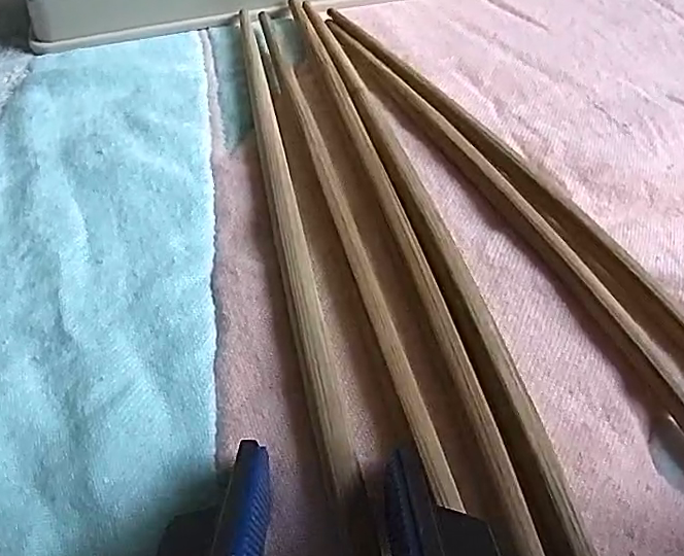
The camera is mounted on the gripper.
> What's the distance from my viewpoint to the point at (416, 155)? No need to be exact.
About 19 cm
> The point at (86, 233) further away than the point at (553, 529)? Yes or no?
Yes
> Estimate depth: the point at (443, 14). No need to be exact.
About 25 cm
> Please compare the point at (270, 320) and the point at (395, 64) and say which is nearer to the camera.
The point at (270, 320)
